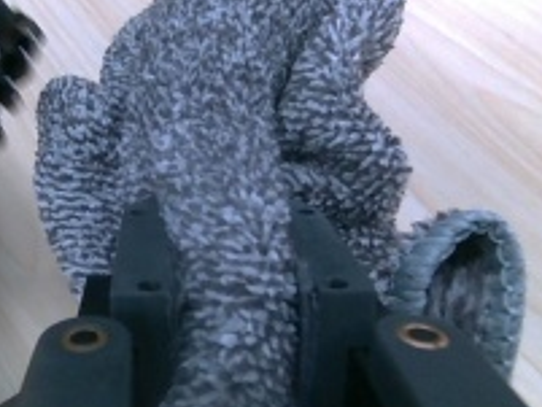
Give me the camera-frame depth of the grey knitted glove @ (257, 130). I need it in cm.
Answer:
10.2 cm
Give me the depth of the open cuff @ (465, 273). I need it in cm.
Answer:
11.9 cm
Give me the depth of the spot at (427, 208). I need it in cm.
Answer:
22.5 cm
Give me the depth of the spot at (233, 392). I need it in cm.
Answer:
7.4 cm
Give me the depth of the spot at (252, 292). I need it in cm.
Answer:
8.3 cm
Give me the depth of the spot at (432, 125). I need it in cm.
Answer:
24.3 cm
